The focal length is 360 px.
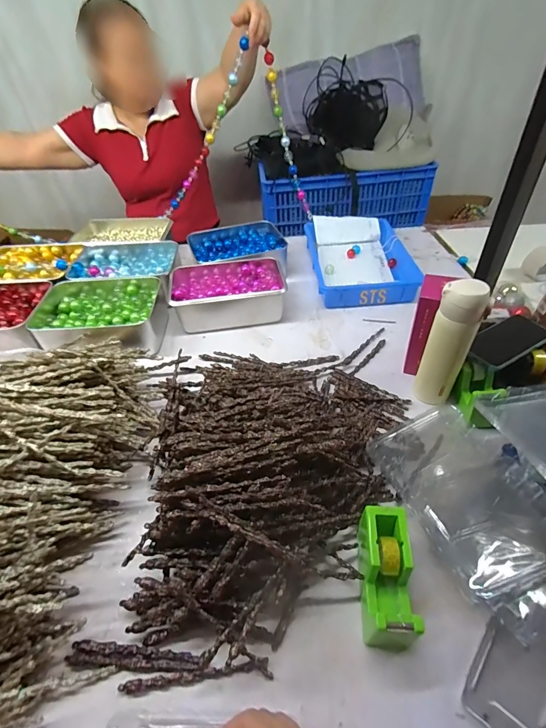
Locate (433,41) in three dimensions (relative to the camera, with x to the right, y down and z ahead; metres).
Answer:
(0.647, -1.284, 1.493)

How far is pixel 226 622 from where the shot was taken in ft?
1.197

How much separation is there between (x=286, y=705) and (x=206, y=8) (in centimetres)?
193.4

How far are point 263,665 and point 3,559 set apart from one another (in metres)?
0.299

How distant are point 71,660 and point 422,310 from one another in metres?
0.653

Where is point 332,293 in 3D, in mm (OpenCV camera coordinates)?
(139, -159, 824)

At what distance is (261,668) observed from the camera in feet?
1.180

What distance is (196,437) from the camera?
441mm

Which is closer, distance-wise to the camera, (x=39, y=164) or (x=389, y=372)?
(x=389, y=372)

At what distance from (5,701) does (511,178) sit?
2.778ft

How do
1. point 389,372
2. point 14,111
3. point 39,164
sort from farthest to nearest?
point 14,111
point 39,164
point 389,372

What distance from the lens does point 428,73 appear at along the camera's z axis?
1.532 m

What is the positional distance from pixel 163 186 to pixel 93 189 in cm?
73.9

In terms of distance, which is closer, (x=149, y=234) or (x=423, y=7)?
(x=149, y=234)

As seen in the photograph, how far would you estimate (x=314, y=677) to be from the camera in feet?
1.169

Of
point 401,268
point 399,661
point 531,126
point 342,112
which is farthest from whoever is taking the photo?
point 342,112

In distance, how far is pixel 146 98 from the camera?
1.091 metres

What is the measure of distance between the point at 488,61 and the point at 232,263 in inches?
58.25

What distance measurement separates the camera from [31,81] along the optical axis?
4.935 feet

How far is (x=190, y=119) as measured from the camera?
3.704 ft

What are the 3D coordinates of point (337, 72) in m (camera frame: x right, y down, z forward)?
(0.239, -1.049, 1.360)

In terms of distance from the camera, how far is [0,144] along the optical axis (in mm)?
1089

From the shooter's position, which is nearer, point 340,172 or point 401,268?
point 401,268
